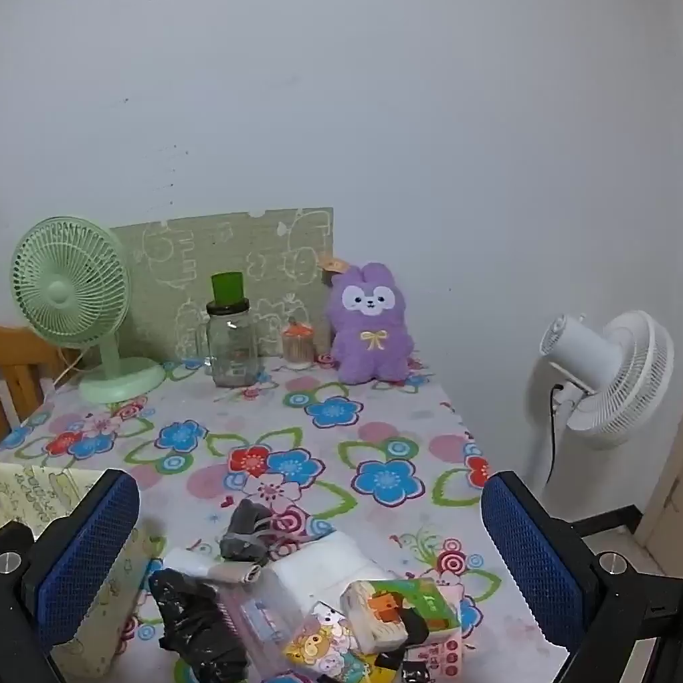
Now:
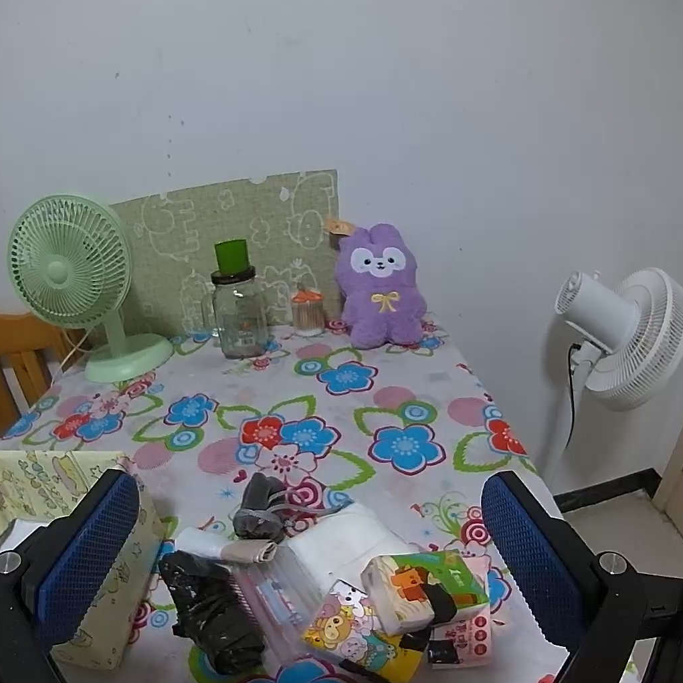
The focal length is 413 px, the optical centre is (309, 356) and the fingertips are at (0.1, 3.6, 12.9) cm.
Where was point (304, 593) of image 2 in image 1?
[285, 613]
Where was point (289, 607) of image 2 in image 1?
[272, 626]
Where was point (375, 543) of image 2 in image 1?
[354, 569]
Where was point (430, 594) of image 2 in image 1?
[404, 617]
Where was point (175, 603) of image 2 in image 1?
[163, 618]
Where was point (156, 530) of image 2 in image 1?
[146, 548]
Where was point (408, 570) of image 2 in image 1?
[384, 594]
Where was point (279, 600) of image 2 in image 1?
[262, 619]
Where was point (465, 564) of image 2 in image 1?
[439, 591]
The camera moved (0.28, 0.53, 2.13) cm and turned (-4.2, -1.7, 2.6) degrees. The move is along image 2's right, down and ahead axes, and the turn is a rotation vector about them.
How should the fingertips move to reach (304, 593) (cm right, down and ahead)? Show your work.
In image 1: (285, 613)
Lens distortion: too large to triangulate
Depth: about 25.9 cm
Right of the camera: about -0.4 cm
Down from the camera: about 16.8 cm
Offset = (right, down, depth) - fingertips = (-0.4, 16.8, 25.9) - (0.1, 3.6, 12.9) = (-0.5, 13.2, 13.0) cm
Is that point where the fingertips would close? no
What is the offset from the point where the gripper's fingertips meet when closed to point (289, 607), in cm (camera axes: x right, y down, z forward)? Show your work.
In image 1: (272, 626)
Lens distortion: too large to triangulate
Depth: about 24.6 cm
Right of the camera: about -1.4 cm
Down from the camera: about 17.3 cm
Offset = (right, down, depth) - fingertips = (-1.4, 17.3, 24.6) - (0.1, 3.6, 12.9) = (-1.5, 13.7, 11.7) cm
Is that point where the fingertips would close? no
